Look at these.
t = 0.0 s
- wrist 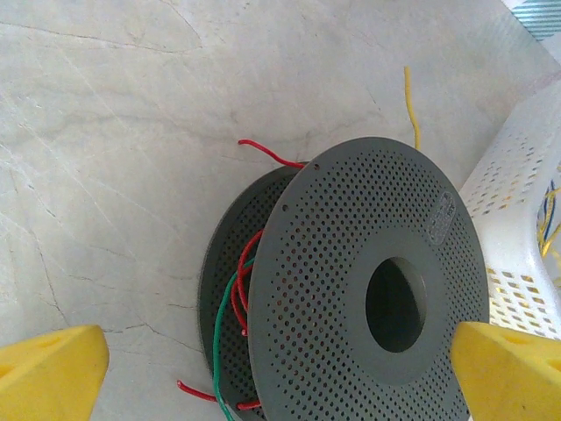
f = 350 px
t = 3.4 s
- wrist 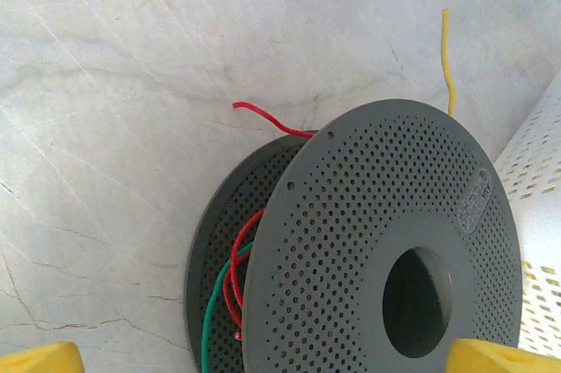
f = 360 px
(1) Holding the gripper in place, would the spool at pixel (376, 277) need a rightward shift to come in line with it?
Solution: no
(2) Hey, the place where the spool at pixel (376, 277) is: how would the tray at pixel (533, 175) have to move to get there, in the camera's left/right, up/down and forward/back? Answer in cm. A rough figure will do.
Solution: 14 to the left, 6 down, 9 back
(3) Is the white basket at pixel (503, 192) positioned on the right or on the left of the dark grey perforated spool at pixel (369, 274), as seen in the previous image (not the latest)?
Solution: right
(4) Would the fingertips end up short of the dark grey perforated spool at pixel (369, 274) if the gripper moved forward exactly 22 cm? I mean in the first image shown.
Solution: no
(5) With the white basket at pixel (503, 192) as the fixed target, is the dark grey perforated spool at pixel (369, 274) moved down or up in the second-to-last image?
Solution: up
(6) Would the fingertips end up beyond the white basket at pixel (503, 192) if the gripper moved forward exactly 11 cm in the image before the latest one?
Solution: no
